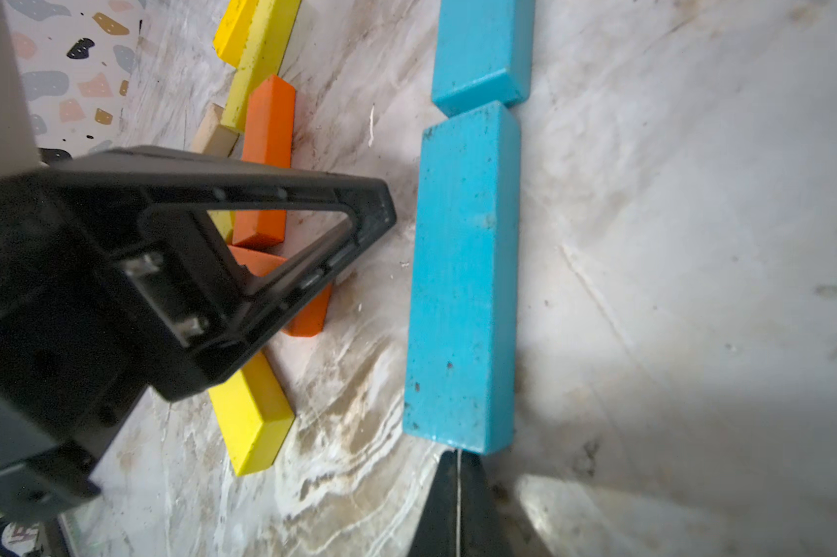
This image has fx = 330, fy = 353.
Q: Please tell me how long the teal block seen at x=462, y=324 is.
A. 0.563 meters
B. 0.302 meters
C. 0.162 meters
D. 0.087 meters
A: D
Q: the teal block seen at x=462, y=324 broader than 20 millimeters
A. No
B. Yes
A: B
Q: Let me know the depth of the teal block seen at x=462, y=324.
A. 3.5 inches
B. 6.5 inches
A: A
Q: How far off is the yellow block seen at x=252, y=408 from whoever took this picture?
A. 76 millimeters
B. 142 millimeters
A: B
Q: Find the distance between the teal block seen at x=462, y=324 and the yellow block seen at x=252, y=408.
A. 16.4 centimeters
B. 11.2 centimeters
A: B
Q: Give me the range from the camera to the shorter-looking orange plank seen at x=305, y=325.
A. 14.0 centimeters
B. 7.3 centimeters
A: A
